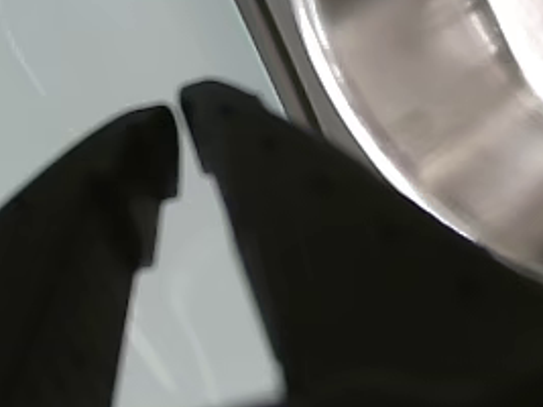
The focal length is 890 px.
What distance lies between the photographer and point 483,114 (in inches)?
16.65

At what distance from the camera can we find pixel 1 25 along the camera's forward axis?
1.801 feet

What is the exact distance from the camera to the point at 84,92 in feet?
1.934

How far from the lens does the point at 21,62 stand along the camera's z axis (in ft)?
1.842

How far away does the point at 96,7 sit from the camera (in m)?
0.579

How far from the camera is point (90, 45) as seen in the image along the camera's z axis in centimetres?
58.4
